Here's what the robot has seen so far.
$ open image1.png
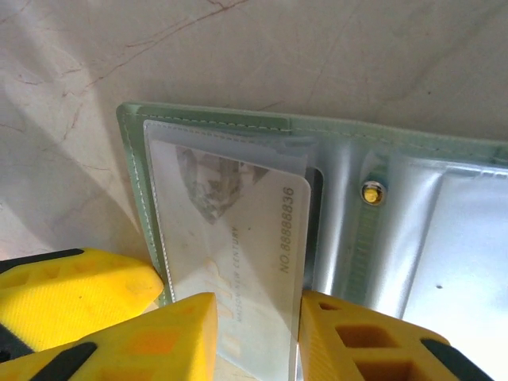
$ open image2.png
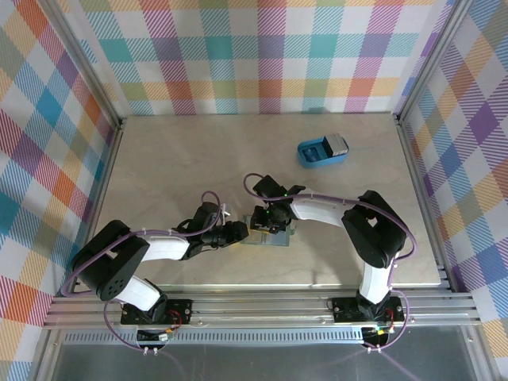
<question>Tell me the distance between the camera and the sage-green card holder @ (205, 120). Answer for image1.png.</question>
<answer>9.7 cm</answer>
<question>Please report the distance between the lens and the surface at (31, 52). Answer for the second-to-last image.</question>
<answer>11.9 cm</answer>
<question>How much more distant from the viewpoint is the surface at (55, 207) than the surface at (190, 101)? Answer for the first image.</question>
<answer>5.5 cm</answer>
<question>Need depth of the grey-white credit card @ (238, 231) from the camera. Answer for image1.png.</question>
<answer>9.4 cm</answer>
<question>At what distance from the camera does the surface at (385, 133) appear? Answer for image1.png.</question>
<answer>7.7 cm</answer>
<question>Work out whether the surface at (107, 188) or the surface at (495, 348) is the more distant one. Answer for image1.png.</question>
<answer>The surface at (107, 188)</answer>
